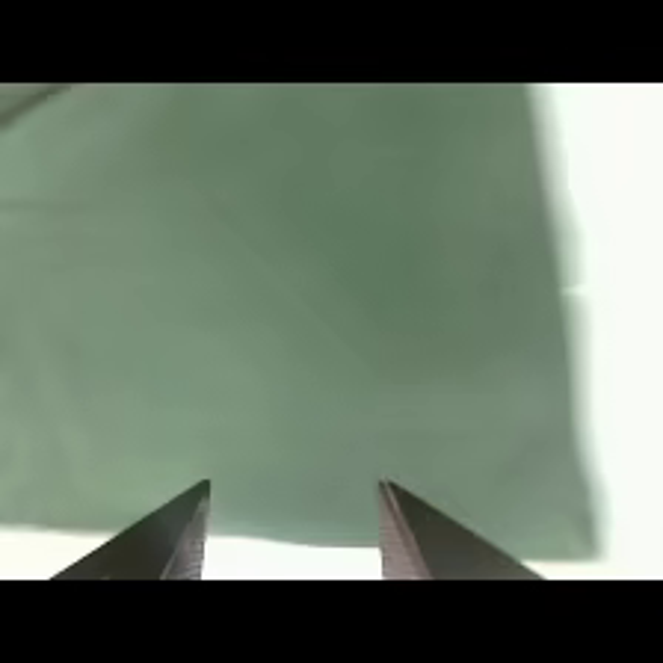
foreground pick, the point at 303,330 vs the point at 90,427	point at 303,330
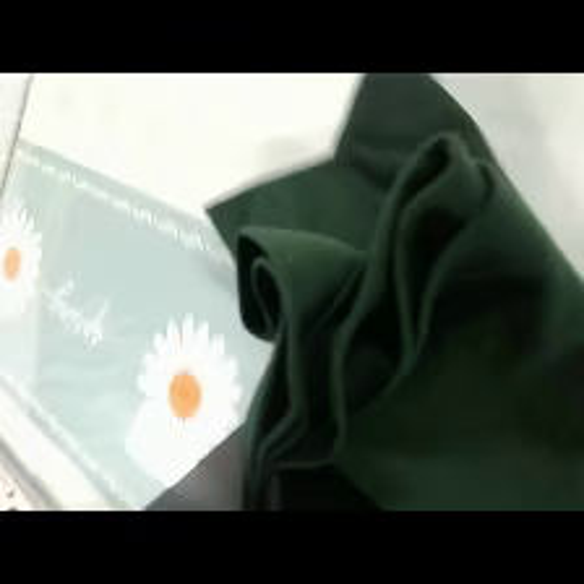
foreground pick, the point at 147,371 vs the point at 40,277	point at 147,371
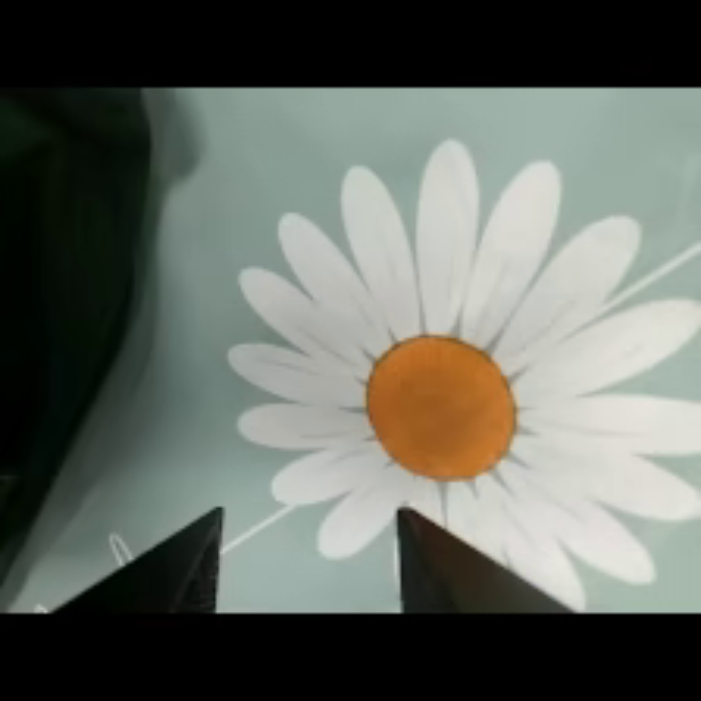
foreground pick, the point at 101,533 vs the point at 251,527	point at 251,527
